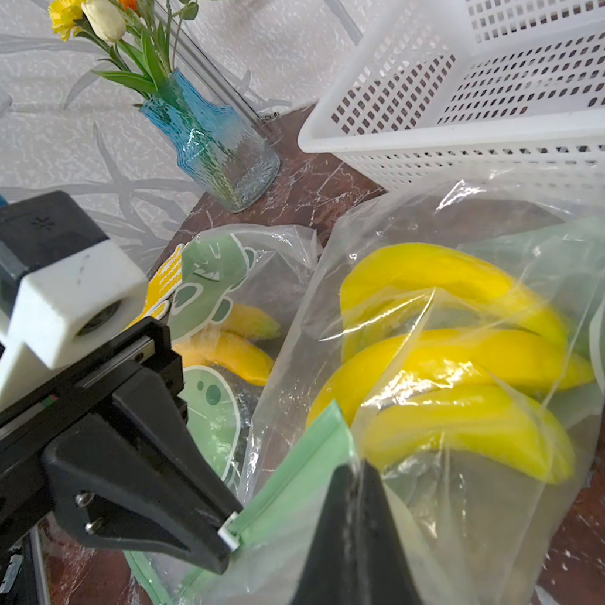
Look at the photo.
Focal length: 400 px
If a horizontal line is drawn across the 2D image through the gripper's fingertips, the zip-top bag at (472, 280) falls above it.
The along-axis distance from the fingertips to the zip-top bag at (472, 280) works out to 0.132 m.
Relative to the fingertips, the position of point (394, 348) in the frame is higher.
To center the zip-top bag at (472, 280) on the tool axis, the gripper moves 0.066 m to the right and 0.023 m down.
